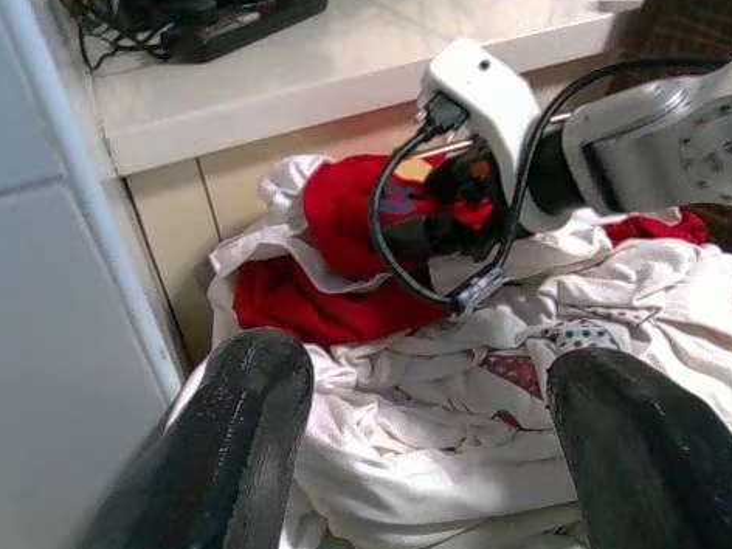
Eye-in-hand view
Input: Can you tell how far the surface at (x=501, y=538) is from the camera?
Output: 10.8 inches
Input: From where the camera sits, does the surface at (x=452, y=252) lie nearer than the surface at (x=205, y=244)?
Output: Yes
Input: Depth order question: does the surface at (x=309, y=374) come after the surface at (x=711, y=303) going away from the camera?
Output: No
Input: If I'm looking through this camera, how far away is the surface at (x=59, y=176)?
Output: 10.2 inches
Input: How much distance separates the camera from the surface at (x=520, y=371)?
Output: 12.3 inches
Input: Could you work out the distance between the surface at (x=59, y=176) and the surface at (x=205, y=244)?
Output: 14.2 inches
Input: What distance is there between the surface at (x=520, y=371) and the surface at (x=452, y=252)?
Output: 3.2 inches
